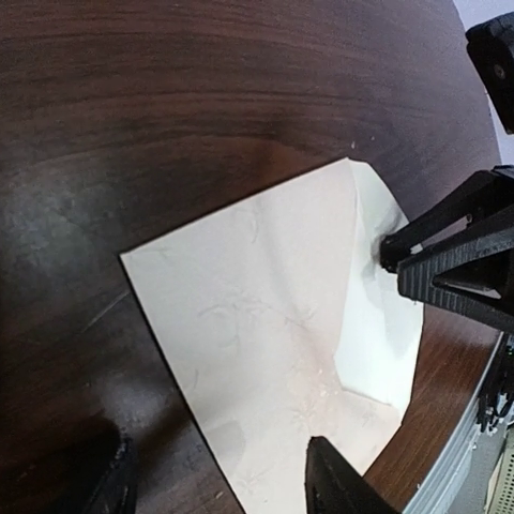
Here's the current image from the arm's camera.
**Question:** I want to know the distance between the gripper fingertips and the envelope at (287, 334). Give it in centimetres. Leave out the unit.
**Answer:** 5.3

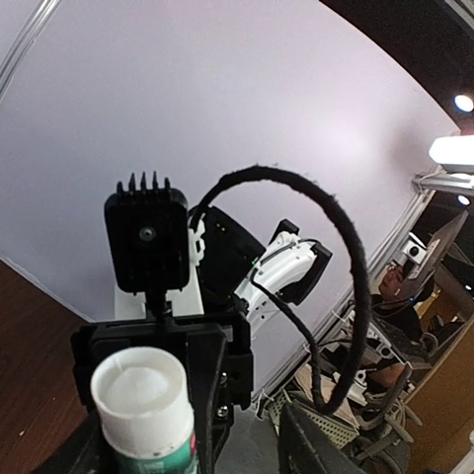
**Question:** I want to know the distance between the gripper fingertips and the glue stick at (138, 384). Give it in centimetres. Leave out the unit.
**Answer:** 3.7

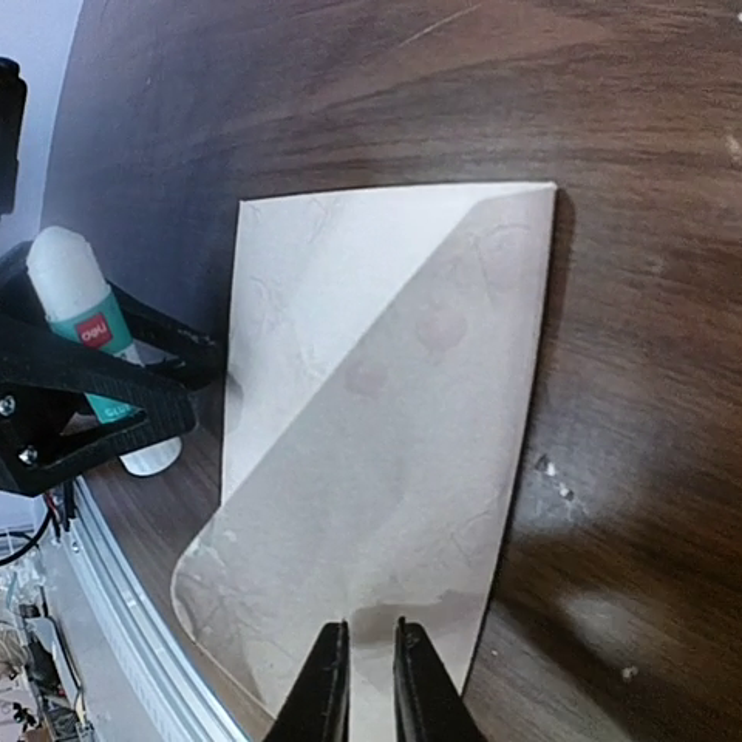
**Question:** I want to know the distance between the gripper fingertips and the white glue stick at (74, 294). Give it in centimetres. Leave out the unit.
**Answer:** 12.4

